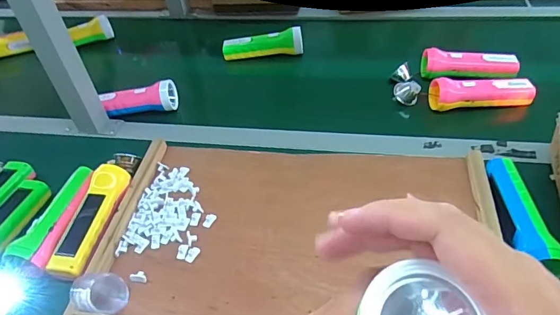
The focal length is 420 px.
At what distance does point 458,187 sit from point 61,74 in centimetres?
59.8

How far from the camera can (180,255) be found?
51.7 cm

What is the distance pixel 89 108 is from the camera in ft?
2.27

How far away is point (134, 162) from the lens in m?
0.63

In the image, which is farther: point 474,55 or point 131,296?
point 474,55

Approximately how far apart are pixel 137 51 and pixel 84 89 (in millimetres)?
515

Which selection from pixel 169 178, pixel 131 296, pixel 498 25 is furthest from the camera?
pixel 498 25

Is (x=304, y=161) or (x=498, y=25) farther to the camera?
(x=498, y=25)

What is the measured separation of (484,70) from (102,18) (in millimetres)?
804

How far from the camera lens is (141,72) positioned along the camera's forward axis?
3.966 ft

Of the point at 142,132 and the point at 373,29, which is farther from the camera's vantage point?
the point at 373,29

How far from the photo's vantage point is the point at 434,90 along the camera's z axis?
0.68 m

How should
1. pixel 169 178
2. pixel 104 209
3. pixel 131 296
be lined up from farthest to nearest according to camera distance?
pixel 169 178, pixel 104 209, pixel 131 296

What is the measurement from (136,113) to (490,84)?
0.59 metres

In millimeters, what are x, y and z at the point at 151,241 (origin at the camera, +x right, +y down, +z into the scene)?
(-163, 106, 535)

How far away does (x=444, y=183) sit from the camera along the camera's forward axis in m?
0.56

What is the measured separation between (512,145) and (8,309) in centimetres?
69.1

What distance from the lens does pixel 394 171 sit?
592 millimetres

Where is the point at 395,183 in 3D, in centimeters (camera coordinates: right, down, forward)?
(15.6, 3.5, 57.0)

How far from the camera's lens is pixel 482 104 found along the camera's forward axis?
2.205 ft

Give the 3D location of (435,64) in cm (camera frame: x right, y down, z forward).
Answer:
(26.9, -16.1, 73.1)

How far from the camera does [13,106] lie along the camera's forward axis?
4.630 ft

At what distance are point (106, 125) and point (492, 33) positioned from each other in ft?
2.81
